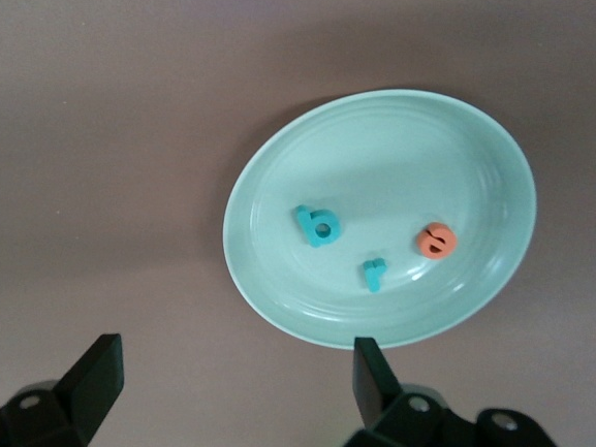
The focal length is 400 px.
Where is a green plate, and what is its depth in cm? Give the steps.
Location: (400, 148)
Edges: (223, 219), (535, 219)
Size in pixels = 535 - 223 = 312 px
Physical size: about 19.4 cm
Distance = focal length * physical size / size in pixels = 400 * 19.4 / 312 = 24.9 cm
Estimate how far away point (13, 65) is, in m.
0.237
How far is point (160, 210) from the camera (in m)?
0.284
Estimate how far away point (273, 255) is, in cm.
29.1
